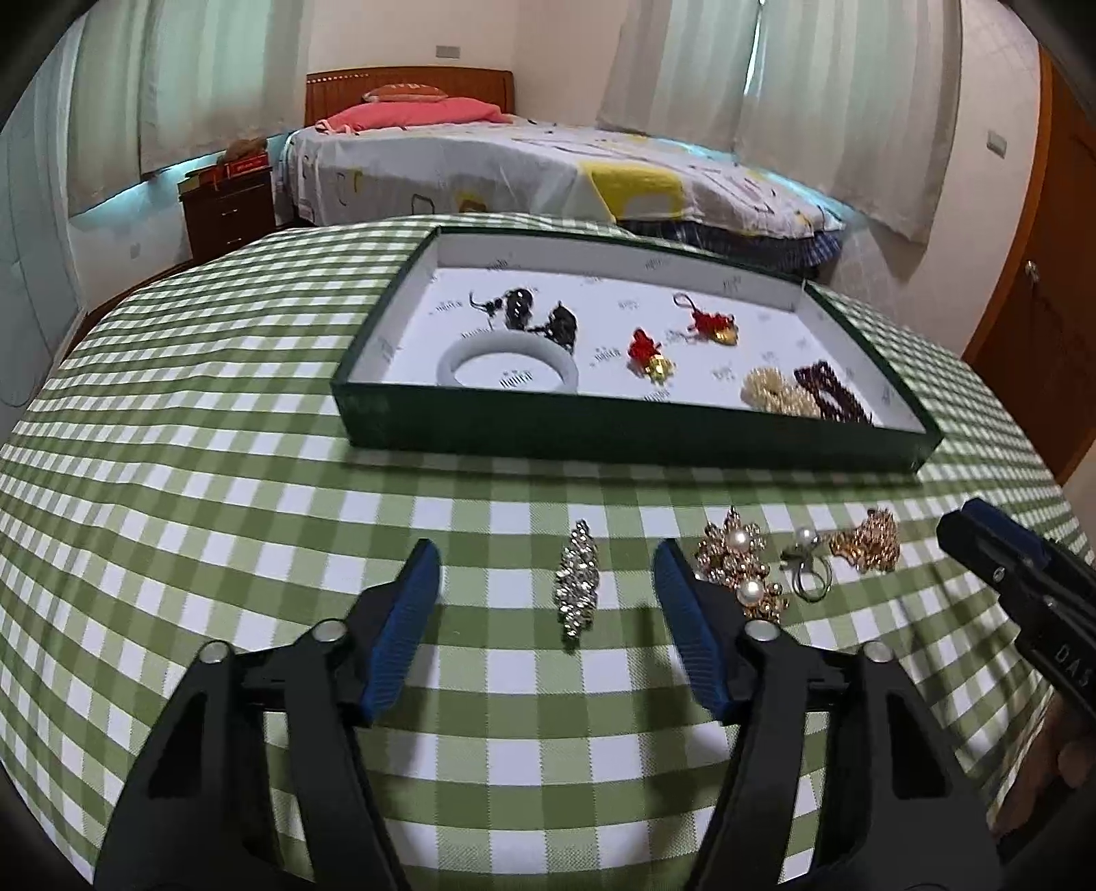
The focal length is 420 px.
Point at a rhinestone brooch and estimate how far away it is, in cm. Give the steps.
Pixel: (577, 583)
Endpoints: (554, 580), (599, 585)
Size in the image = √((599 − 554)² + (585 − 580)²) = 45 px
Actual size ≈ 1.5 cm
Distance = focal length × actual size ÷ size in the image = 420 × 1.5 ÷ 45 = 14.0 cm
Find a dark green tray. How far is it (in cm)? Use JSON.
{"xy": [617, 439], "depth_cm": 16.6}
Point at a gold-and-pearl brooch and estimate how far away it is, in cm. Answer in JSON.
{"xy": [737, 556], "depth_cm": 13.0}
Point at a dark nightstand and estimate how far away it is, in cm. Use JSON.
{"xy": [230, 210], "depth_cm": 126.1}
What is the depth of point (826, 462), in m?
0.183
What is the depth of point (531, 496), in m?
0.160
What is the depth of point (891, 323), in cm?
42.8
